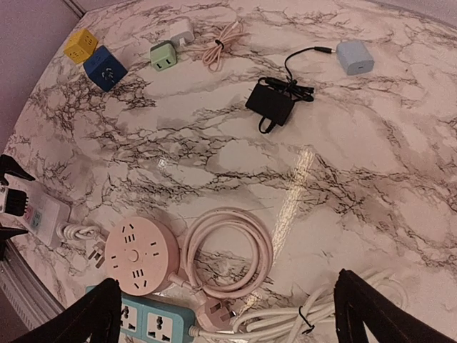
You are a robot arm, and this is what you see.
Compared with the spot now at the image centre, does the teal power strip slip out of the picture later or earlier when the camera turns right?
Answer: earlier
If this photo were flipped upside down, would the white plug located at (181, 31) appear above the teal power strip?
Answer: no
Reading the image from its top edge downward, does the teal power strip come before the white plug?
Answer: no
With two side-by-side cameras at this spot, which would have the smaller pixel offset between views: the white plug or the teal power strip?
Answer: the white plug
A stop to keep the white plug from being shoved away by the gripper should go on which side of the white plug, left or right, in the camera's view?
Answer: left
